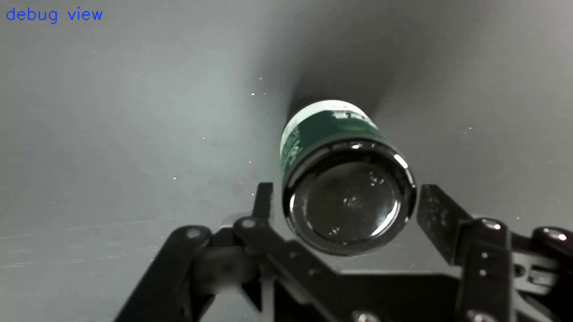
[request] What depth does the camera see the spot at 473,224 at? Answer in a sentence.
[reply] The camera is separated from the spot at 473,224 by 12.4 cm.
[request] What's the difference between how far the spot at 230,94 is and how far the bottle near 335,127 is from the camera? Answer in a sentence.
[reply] The additional distance from the camera to the spot at 230,94, beyond the bottle near 335,127, is 8.7 cm.
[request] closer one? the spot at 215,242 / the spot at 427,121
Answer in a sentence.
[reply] Between the spot at 215,242 and the spot at 427,121, the lens is nearest to the spot at 215,242.
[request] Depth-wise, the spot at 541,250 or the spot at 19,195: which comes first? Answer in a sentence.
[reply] Of the spot at 541,250 and the spot at 19,195, the shallower in depth is the spot at 541,250.
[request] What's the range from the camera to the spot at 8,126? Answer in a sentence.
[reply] Relative to the camera, the spot at 8,126 sits at a depth of 24.6 cm.
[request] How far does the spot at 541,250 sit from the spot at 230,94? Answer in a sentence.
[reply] A string stretched from the spot at 230,94 to the spot at 541,250 would measure 20.3 cm.
